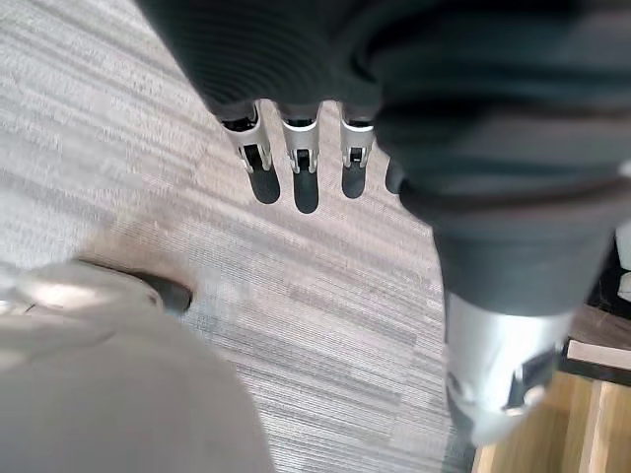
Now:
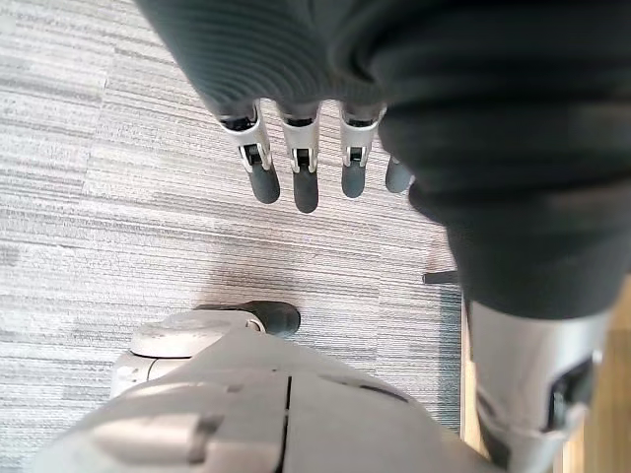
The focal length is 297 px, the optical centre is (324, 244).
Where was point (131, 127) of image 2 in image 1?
hidden
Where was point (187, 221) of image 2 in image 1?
[273, 231]
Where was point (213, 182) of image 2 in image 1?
hidden
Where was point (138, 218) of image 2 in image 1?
[232, 216]
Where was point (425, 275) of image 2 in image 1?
hidden
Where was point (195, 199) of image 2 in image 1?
[284, 213]
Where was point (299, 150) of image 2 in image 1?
on the gripper
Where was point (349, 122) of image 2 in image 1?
on the gripper
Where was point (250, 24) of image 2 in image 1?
on the gripper
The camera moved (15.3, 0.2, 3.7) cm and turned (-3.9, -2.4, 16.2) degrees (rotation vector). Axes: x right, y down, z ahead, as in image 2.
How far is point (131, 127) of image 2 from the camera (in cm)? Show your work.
Same point in image 1: hidden, so can't triangulate
Depth by eye ≈ 49.9 cm
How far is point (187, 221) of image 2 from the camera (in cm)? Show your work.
Same point in image 1: (273, 231)
Lens distortion: small
Without the rotation = (273, 231) rotated by (3.9, 2.4, -16.2) degrees = (281, 224)
Disparity in x = 281 - 187 = 94 px
Pixels from centre = 281 - 324 = -43 px
Depth = (focal length × move right - pixels from centre × move ahead) / disparity = (297 × 15.3 - (-43) × 3.7) / 94 = (4544.1 - (-159.1)) / 94 = 4703.2 / 94 = 50.0 cm
